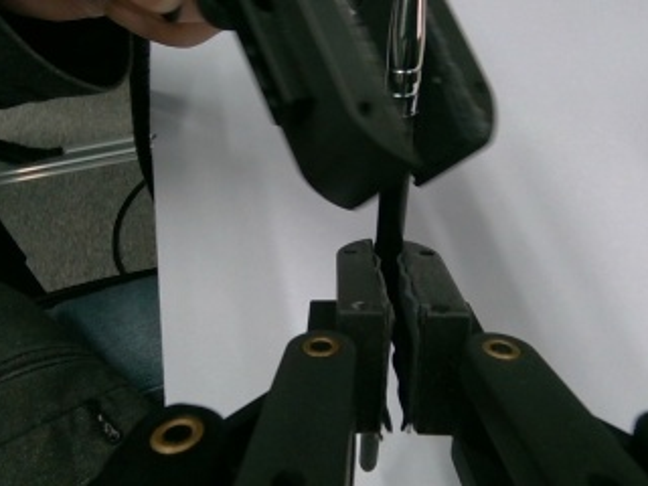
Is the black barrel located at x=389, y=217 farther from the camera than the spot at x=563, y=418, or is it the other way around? The black barrel located at x=389, y=217
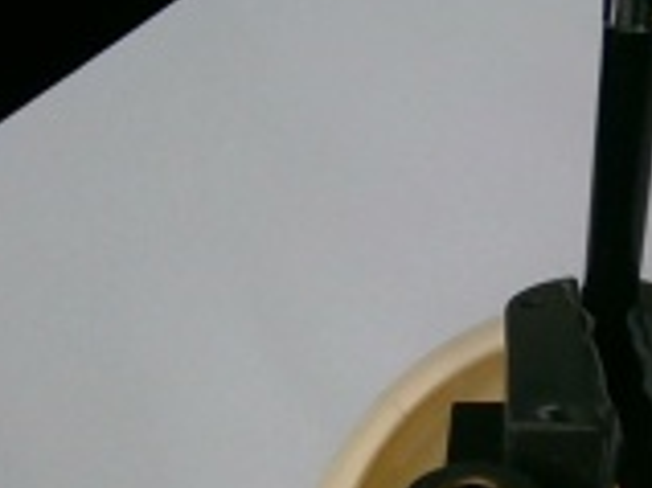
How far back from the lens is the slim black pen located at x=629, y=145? 3.4 inches
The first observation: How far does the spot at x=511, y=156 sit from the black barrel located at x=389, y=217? 6.4 inches
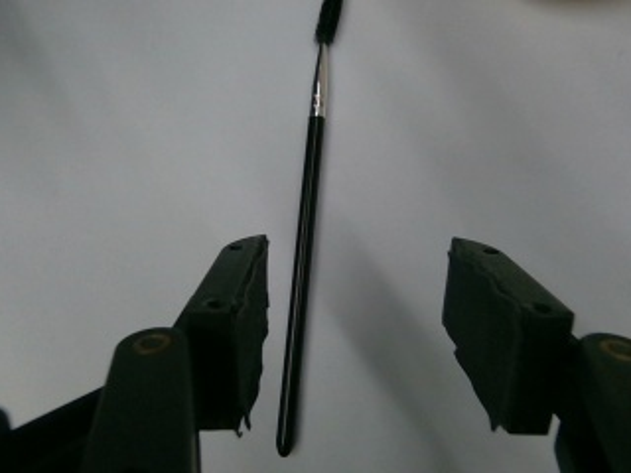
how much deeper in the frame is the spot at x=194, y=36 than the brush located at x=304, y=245 0.9 inches
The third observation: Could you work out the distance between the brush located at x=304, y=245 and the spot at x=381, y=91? 2.5 inches
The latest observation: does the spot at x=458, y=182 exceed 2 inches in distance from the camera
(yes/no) Yes
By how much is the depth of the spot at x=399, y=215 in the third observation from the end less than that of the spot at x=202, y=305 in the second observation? 8.7 inches
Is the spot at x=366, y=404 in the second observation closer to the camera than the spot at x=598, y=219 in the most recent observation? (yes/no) No
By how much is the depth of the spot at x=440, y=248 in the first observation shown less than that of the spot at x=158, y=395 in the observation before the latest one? 3.9 inches
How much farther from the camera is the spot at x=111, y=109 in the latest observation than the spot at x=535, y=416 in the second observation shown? 3.9 inches
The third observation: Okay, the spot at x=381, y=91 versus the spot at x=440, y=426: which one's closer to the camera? The spot at x=440, y=426
